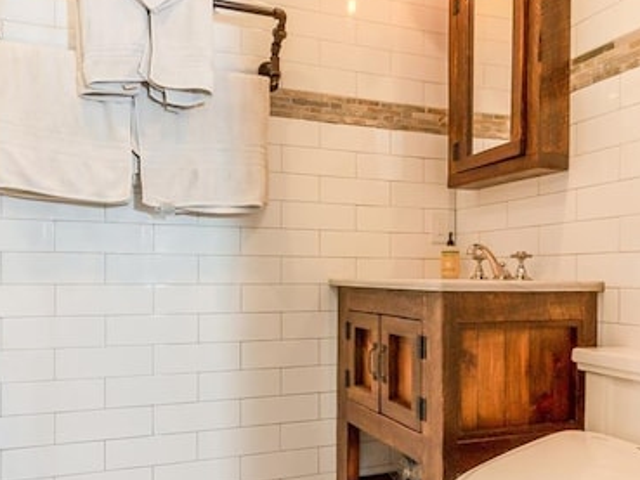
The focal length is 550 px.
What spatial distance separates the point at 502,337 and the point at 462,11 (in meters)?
1.26

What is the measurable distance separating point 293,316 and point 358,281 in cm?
31

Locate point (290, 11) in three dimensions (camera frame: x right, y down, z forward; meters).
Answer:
(-0.12, -0.84, 2.10)

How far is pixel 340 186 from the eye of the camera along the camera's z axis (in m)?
2.14

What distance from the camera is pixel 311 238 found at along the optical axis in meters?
2.08

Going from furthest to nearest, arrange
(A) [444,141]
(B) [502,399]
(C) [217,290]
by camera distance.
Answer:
(A) [444,141] > (C) [217,290] > (B) [502,399]

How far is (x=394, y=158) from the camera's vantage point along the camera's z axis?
7.34ft

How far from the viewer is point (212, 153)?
6.05 feet

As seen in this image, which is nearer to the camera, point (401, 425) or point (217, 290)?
point (401, 425)

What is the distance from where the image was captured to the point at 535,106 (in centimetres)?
183

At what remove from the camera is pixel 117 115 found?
1.75 m

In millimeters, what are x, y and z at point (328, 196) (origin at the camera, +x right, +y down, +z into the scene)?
(28, -161, 2117)

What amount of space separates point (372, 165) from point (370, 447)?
1116mm

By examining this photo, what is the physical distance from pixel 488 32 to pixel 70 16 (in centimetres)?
143

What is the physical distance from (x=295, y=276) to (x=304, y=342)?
0.25 m

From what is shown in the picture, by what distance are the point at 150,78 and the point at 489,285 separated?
1184mm

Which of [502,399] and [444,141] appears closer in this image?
[502,399]

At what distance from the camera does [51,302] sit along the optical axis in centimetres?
171

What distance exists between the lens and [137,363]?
180cm

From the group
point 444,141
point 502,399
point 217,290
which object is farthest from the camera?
point 444,141

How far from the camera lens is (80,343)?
1735 millimetres

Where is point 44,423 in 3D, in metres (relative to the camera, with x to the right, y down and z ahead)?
(-0.90, 0.60, 1.67)

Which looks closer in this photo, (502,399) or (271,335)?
(502,399)
